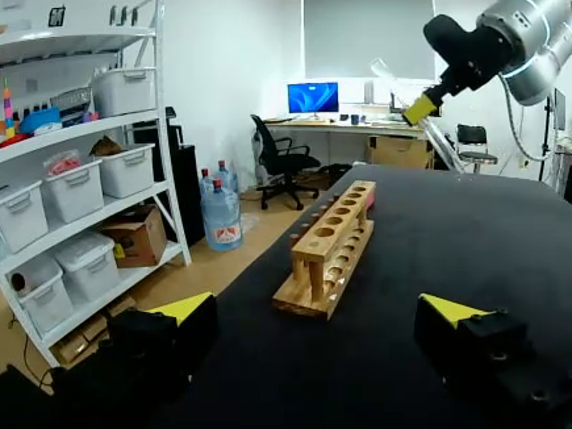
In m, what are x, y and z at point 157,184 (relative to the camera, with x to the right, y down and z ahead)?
(-0.736, -0.156, 1.451)

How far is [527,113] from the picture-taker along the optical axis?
188.3 centimetres

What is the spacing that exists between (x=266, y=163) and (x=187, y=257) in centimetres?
106.0

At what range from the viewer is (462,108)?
2.198 m

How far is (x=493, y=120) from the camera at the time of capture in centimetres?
207.9

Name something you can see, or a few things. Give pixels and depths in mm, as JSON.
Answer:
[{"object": "rack", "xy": [332, 245], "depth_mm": 277}]

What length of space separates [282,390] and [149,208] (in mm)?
1559

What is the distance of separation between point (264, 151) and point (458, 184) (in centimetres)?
184.3

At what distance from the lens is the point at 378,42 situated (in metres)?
2.307

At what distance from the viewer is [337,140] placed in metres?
2.892

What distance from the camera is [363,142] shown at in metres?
2.768

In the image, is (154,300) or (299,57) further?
(299,57)

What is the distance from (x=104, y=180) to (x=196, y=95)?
3.997 ft

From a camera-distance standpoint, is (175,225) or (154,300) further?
(175,225)

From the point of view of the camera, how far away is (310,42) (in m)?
2.650

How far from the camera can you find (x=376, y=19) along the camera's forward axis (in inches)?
86.20

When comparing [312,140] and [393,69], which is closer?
[393,69]

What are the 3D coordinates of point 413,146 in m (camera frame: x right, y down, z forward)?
(0.934, -0.495, 1.842)
